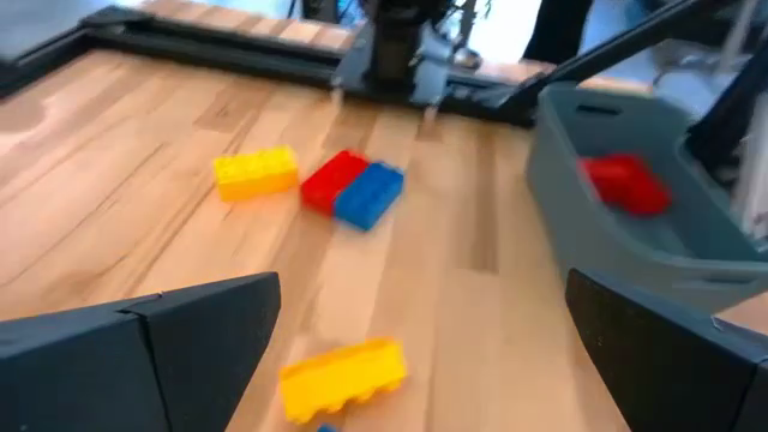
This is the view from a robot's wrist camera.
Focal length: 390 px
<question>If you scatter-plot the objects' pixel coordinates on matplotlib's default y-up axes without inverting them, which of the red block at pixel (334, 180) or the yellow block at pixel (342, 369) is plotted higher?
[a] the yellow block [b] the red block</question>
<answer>[a]</answer>
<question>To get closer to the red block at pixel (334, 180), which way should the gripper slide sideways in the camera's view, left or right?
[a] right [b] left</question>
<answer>[b]</answer>
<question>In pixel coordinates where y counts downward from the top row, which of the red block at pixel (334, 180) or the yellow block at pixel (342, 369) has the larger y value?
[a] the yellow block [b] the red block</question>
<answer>[a]</answer>
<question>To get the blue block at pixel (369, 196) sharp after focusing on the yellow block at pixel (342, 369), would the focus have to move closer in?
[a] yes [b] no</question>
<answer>[b]</answer>
